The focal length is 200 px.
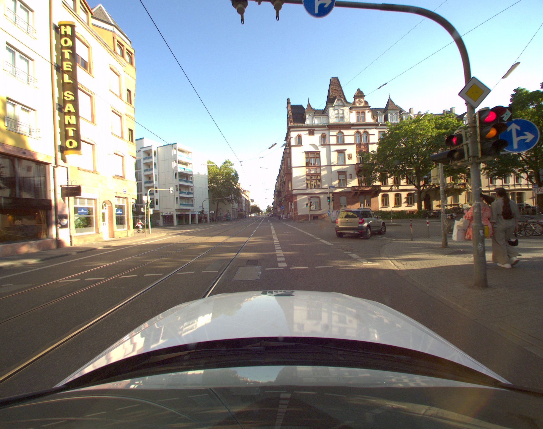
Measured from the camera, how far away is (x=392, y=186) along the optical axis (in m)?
32.9

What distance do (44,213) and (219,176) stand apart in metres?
61.6

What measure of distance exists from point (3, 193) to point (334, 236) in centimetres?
1717

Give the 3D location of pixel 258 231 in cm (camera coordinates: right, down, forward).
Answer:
(-150, 161, 1832)

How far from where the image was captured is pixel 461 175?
1219 inches

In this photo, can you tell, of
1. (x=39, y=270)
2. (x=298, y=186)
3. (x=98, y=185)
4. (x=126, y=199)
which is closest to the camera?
(x=39, y=270)

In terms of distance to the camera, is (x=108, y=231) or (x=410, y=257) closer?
(x=410, y=257)

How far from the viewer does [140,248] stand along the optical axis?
36.4ft

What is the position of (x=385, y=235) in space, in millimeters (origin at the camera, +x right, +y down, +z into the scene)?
(6420, 1302, 11878)

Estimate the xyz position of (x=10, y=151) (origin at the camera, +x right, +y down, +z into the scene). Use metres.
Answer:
(-12.93, -2.98, 9.91)

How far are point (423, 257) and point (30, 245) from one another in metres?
17.9

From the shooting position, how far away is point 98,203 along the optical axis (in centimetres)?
1522

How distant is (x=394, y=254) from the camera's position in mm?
6817

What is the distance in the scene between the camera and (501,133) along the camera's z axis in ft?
11.9

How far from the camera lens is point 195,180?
52.5 meters

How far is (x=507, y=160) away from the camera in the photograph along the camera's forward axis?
81.4 ft

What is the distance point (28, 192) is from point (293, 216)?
3025 centimetres

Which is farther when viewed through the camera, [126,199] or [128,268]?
[126,199]

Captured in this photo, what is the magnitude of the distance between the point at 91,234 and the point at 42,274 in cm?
1012

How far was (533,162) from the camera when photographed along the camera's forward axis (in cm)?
2714

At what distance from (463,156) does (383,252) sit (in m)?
4.10

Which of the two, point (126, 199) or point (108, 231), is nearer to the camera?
point (108, 231)

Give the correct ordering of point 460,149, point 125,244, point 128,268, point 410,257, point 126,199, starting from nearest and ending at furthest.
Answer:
point 460,149 → point 410,257 → point 128,268 → point 125,244 → point 126,199
